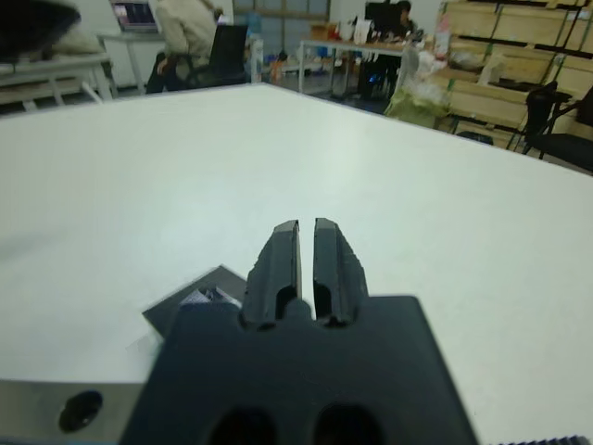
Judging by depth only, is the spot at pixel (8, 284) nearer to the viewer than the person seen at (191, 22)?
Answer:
Yes.
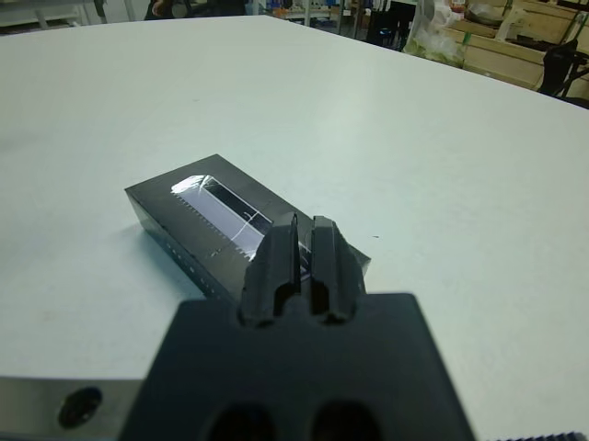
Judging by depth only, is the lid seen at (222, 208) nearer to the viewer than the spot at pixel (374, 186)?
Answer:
Yes.
